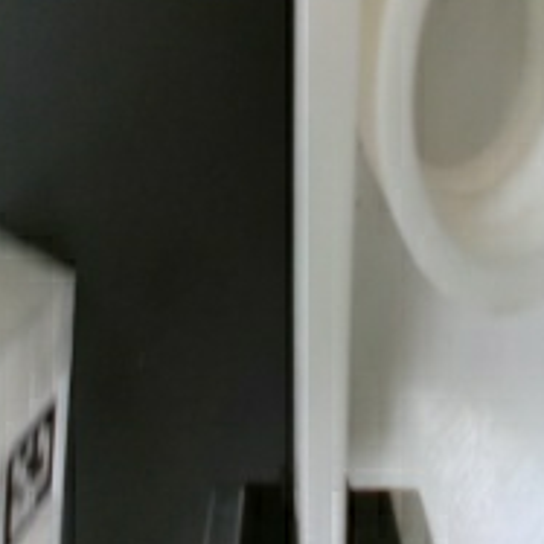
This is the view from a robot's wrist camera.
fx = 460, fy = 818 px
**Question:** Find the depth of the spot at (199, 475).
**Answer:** 13.3 centimetres

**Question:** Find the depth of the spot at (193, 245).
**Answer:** 12.1 centimetres

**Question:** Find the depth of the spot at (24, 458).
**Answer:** 12.4 centimetres

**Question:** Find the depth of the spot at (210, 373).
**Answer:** 12.6 centimetres

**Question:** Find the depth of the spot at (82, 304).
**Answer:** 13.1 centimetres

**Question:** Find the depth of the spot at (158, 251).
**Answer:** 12.3 centimetres

